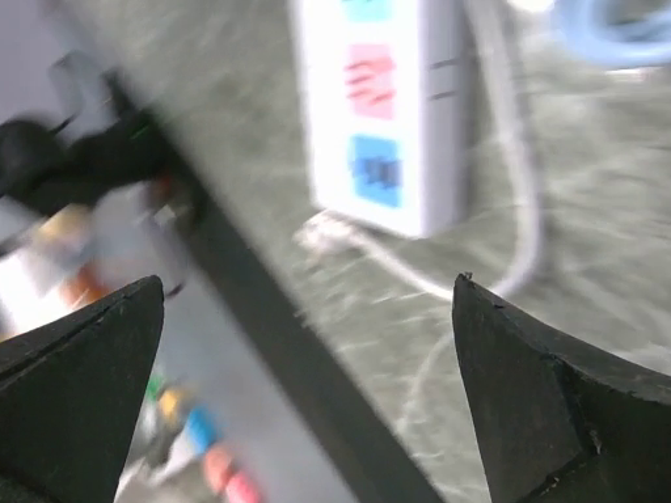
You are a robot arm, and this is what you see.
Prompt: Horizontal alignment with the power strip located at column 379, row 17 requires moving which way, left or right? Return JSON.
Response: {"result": "right"}

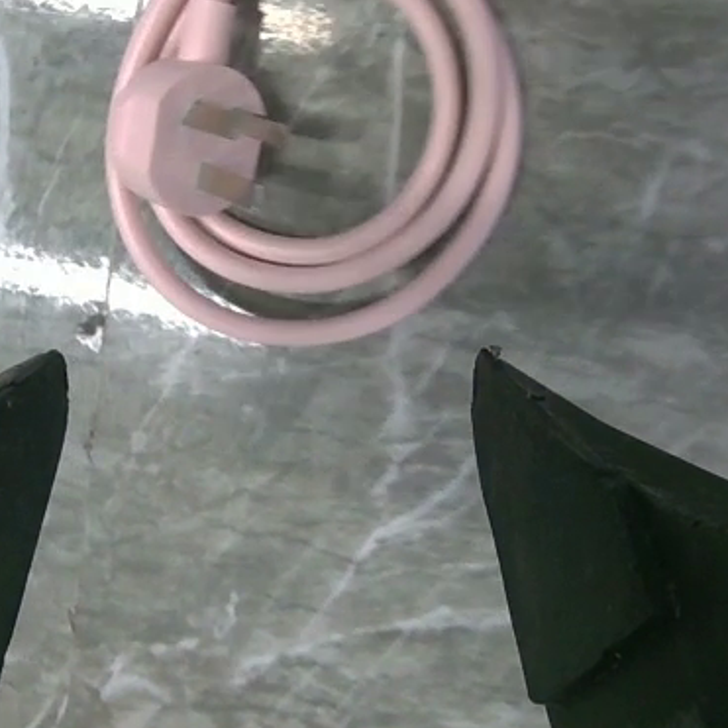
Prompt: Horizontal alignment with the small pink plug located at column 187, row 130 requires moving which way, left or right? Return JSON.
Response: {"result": "left"}

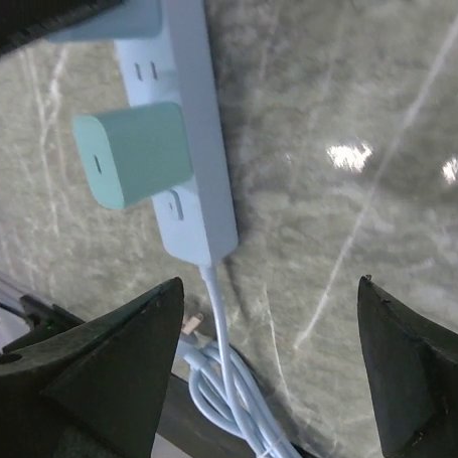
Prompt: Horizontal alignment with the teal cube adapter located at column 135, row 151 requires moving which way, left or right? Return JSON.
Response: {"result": "left"}

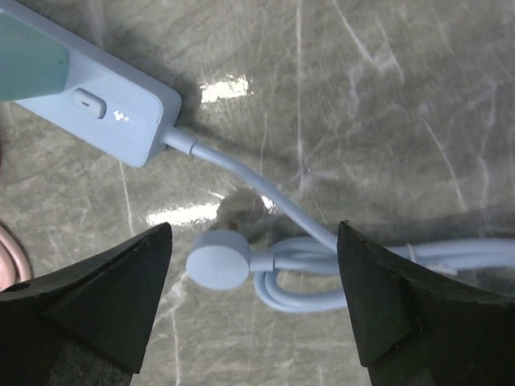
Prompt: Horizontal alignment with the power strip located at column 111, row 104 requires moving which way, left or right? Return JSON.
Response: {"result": "left"}

